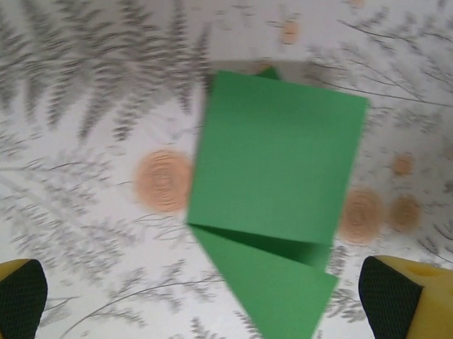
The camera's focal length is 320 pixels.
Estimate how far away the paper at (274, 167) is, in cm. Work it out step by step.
Physical size ≈ 15.2 cm
Opposite edges: (249, 315), (289, 84)
Size in the image = √((289 - 249)² + (315 - 84)²) = 234 px
Distance from the camera = focal length × physical size / size in the image = 320 × 15.2 / 234 = 20.8 cm
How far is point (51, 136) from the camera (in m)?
0.188
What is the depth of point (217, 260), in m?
0.210
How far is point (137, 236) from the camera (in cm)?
20.1
